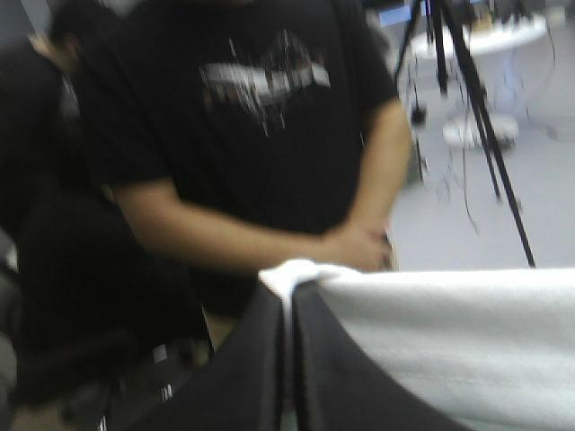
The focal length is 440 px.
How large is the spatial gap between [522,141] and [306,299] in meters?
2.96

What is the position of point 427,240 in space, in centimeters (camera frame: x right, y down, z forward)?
(66.2, 21.7, 206.1)

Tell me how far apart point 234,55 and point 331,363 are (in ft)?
1.90

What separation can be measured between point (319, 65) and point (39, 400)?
4.384 ft

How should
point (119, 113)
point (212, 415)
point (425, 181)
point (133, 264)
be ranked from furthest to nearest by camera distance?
point (425, 181)
point (133, 264)
point (119, 113)
point (212, 415)

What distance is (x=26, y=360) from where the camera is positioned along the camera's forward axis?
1.33 m

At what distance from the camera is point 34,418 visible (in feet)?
5.85

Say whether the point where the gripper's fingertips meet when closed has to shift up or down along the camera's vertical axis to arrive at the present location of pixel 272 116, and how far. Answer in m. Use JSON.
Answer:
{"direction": "up", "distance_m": 0.142}

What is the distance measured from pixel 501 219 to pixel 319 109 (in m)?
1.71

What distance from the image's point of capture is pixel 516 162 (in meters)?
2.49

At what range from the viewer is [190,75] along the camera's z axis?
0.60m

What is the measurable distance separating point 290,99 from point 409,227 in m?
1.68

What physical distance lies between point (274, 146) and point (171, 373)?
1528mm

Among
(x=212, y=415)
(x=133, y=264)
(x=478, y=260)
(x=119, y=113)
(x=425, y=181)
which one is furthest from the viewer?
(x=425, y=181)

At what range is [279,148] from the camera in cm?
64.8

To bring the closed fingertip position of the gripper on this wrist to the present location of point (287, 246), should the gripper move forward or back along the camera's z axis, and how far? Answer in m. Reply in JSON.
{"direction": "forward", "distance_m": 0.492}

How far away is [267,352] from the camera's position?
8.1 cm

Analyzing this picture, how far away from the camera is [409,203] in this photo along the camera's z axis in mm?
2379

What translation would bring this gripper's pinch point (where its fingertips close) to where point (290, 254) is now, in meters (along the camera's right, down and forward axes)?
(0.008, 0.053, 0.488)

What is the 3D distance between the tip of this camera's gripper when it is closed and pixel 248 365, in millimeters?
44

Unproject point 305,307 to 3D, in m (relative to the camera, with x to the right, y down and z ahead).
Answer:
(0.005, 0.025, 0.097)

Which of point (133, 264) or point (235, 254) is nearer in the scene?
point (235, 254)

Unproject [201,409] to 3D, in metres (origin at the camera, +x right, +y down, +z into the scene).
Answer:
(-0.012, 0.031, 0.064)

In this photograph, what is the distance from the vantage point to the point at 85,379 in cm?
136.0

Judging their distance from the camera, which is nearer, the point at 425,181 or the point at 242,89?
the point at 242,89

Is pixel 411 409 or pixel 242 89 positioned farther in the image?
pixel 242 89

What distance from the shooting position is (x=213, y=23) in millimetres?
598
